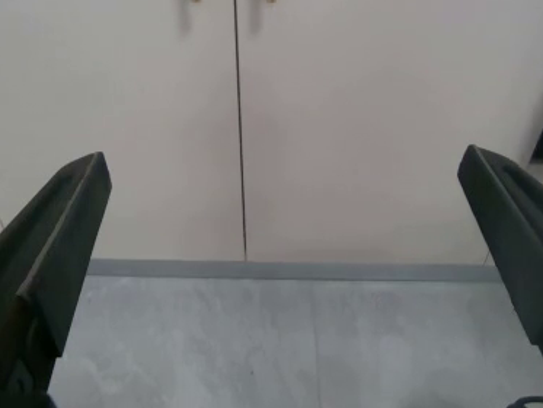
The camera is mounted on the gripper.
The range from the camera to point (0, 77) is 533 mm.
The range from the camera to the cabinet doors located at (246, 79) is 546 mm.
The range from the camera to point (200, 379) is 769 mm.
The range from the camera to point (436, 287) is 884 mm.
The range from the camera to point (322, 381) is 771 mm.
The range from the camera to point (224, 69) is 536 mm.
